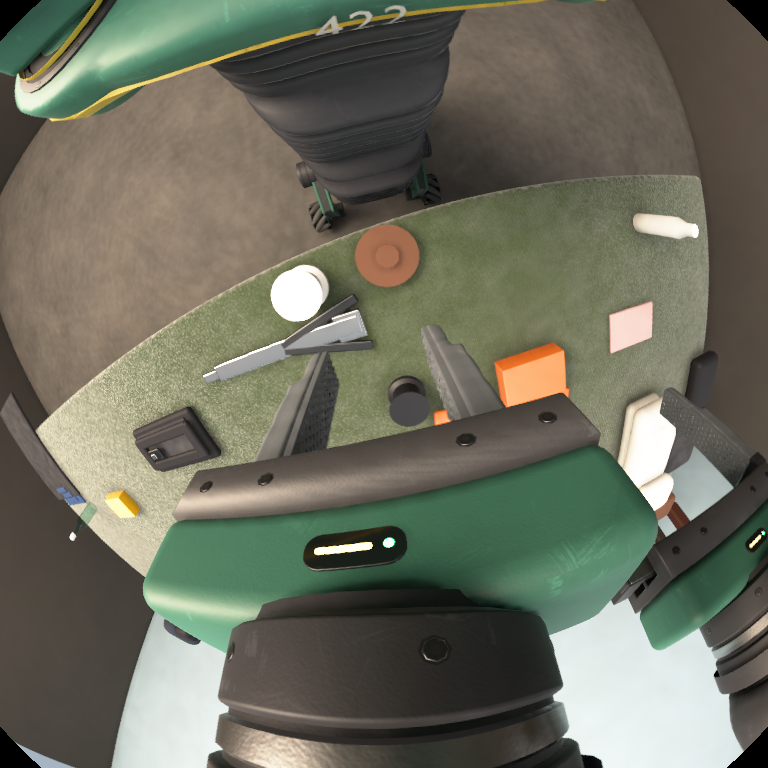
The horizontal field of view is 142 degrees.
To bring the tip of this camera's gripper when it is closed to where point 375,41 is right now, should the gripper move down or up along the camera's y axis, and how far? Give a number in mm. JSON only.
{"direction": "up", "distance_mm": 366}

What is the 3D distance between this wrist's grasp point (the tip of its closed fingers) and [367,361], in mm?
365

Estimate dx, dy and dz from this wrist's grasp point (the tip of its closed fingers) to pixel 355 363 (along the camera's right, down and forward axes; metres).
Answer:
(-0.047, -0.020, 0.364)

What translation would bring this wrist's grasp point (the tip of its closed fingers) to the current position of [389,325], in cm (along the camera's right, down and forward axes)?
(1.3, -8.3, 33.3)

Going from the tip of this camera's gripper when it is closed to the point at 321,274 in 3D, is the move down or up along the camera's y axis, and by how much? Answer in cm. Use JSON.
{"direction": "up", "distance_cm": 15.7}

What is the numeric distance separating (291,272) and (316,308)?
0.209ft

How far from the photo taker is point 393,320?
514 mm

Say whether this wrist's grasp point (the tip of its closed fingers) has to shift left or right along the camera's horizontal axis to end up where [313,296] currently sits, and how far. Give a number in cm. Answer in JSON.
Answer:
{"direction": "left", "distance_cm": 9.7}

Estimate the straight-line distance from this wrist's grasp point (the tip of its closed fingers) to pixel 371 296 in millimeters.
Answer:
335

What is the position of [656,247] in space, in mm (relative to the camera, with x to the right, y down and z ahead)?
(581, -291, 434)

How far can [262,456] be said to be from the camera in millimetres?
101

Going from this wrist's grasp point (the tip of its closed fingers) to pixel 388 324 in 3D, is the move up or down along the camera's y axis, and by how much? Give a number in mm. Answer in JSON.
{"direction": "up", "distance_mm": 84}

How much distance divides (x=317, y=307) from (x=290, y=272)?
0.211ft

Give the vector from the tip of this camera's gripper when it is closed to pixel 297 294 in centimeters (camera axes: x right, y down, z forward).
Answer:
(-12.0, -11.1, 23.3)

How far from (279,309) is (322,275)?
9.2cm

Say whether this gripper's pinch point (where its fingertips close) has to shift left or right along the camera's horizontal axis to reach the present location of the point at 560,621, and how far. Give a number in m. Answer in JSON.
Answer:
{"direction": "right", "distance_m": 0.042}

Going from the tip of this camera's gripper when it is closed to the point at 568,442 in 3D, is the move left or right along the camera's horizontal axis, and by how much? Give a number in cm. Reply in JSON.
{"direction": "right", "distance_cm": 4.3}

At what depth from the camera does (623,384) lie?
587 millimetres

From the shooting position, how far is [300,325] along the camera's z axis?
0.51 m

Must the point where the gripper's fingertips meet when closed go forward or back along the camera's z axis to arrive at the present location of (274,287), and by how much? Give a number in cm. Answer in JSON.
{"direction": "forward", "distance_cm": 22.6}
